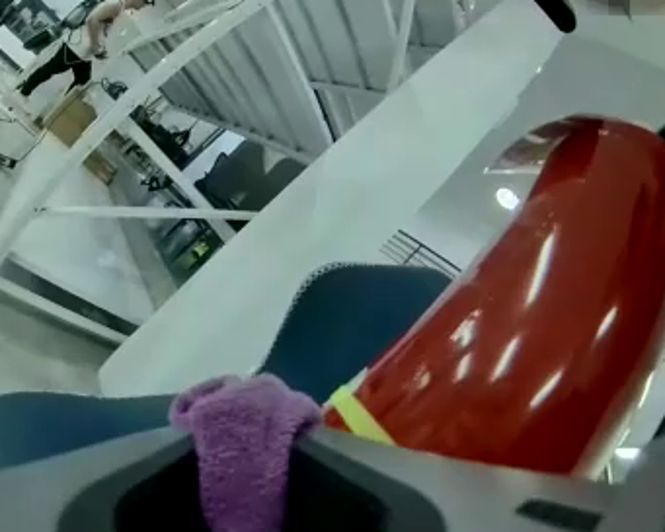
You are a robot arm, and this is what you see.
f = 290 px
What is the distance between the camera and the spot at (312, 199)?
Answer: 29.2 inches
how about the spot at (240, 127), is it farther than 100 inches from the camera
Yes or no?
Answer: No
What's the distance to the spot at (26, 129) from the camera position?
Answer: 51.7 inches
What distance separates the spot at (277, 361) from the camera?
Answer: 16.1 inches
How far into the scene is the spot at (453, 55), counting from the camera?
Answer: 35.4 inches
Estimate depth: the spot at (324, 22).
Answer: 38.0 inches
